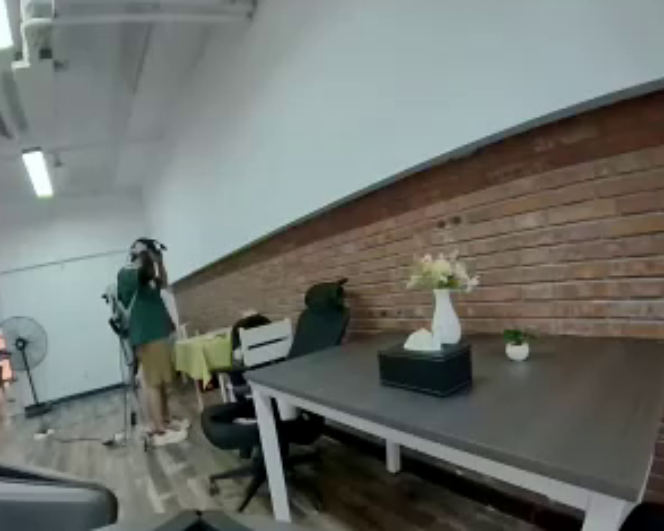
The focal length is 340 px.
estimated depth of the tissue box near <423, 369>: 81.1cm
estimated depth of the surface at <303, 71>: 176.7cm
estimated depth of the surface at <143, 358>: 214.8cm
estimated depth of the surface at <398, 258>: 166.3cm
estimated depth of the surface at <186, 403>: 306.6cm
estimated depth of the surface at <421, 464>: 158.0cm
